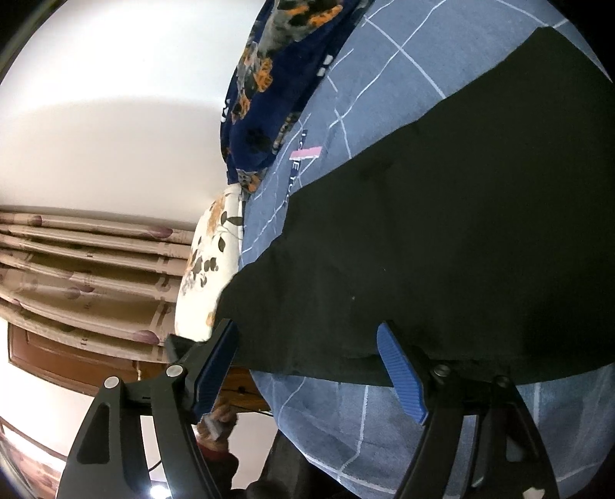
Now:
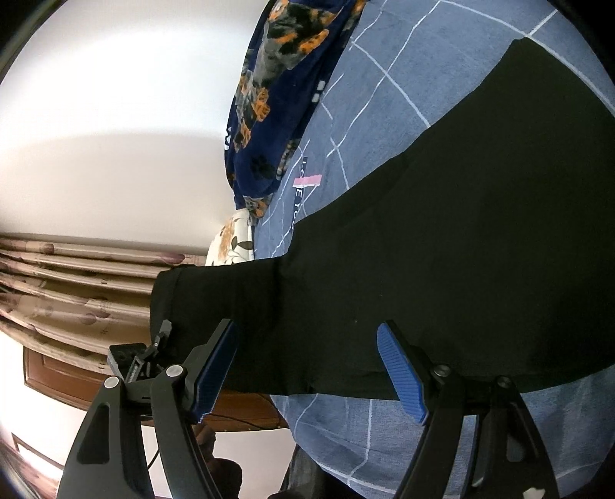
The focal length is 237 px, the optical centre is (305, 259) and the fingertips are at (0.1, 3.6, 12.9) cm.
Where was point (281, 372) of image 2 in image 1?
[269, 354]
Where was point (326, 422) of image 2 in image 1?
[314, 408]
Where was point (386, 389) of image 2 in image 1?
[382, 374]
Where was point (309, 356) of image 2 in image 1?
[299, 334]
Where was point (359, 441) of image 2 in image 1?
[350, 431]
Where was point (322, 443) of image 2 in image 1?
[309, 431]
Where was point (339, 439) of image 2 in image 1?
[328, 428]
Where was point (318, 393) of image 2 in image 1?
[307, 376]
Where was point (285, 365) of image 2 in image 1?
[273, 347]
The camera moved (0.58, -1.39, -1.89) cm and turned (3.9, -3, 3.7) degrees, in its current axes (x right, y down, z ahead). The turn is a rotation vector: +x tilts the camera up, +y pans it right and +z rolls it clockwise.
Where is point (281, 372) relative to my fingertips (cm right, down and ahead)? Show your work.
Same point in image 1: (269, 354)
Lens distortion: small
Corrected for the turn = (269, 354) rotated by (-3.9, 3, -3.7) degrees = (288, 374)
Parallax in x = 288 - 281 = 7 px, too small to triangulate
Depth ~ 26.5 cm
Right of the camera ~ -3.0 cm
Down from the camera ~ 13.9 cm
From the fingertips = (right, down, depth) - fingertips = (-3.0, 13.9, 26.5) - (0.1, 3.6, 12.9) = (-3.1, 10.3, 13.6) cm
Is that point where the fingertips would close? no
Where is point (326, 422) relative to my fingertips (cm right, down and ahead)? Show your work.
Same point in image 1: (314, 408)
Lens distortion: too large to triangulate
Depth ~ 20.6 cm
Right of the camera ~ 2.2 cm
Down from the camera ~ 17.2 cm
From the fingertips = (right, down, depth) - fingertips = (2.2, 17.2, 20.6) - (0.1, 3.6, 12.9) = (2.1, 13.6, 7.7) cm
Is that point where the fingertips would close? no
